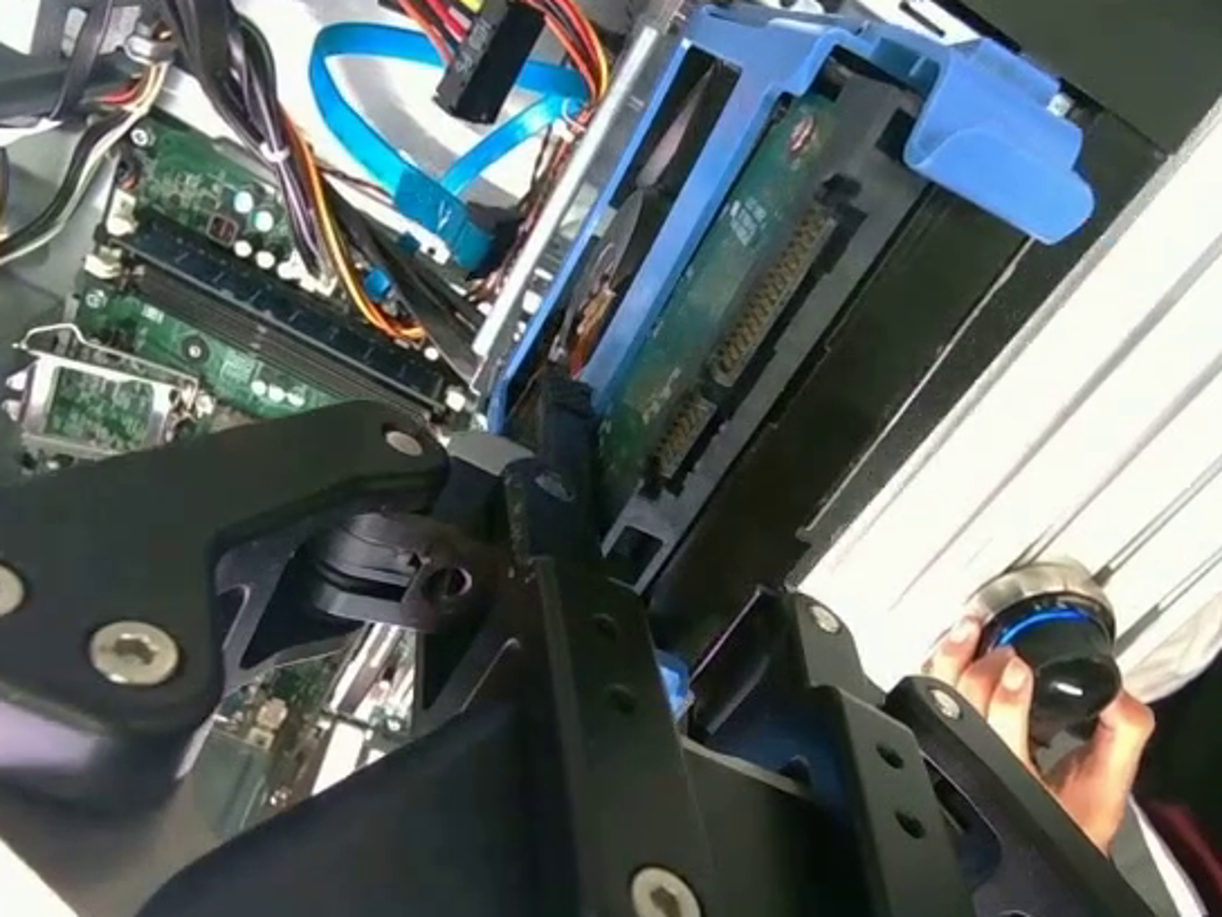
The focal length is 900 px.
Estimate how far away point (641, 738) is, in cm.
7.7
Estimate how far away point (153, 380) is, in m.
0.374
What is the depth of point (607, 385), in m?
0.150
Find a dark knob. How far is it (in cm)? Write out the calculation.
Location: (1061, 634)
Opposite edges: (1029, 599), (1092, 720)
Size in the image = √((1092 − 1029)² + (720 − 599)²) = 136 px
Actual size ≈ 6.5 cm
Distance = focal length × actual size / size in the image = 900 × 6.5 / 136 = 43.0 cm
